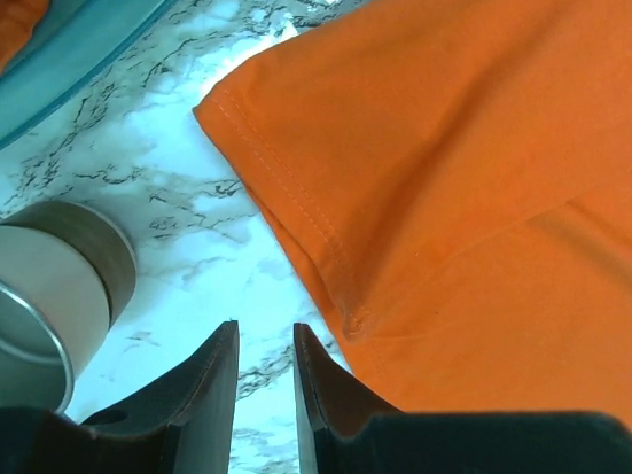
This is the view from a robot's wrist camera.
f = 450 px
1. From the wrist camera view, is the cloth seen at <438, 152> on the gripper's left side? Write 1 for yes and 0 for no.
0
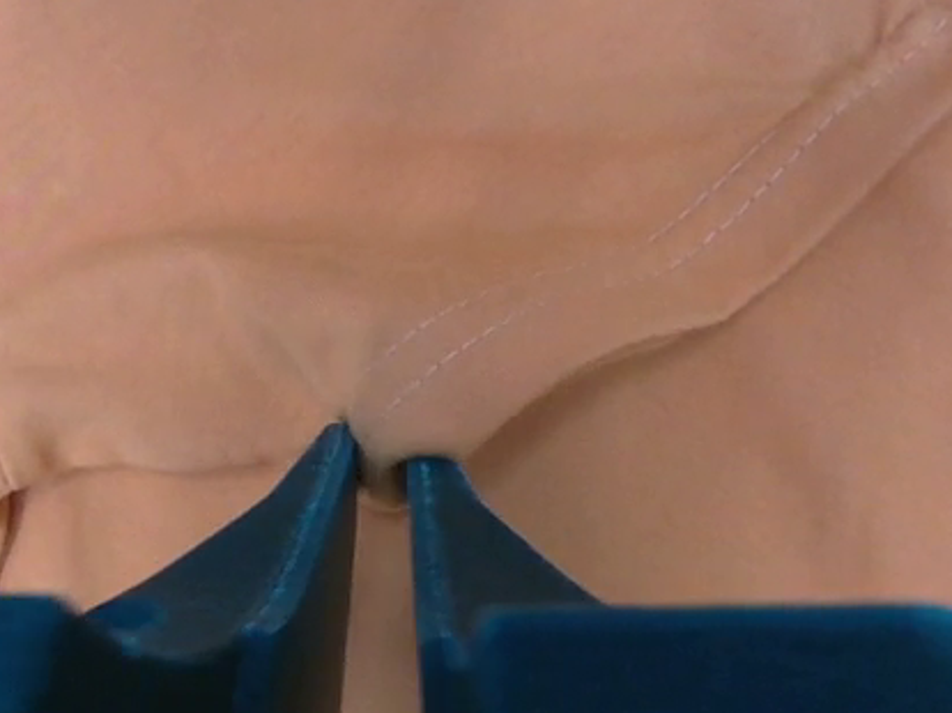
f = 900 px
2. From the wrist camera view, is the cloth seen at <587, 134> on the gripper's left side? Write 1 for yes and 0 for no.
0
